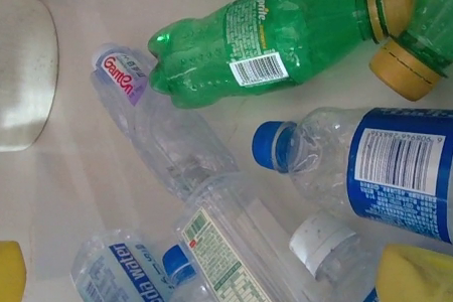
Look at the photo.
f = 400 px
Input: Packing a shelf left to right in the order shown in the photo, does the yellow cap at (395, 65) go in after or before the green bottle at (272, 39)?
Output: after
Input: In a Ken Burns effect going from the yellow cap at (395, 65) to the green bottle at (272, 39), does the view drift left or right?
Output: left
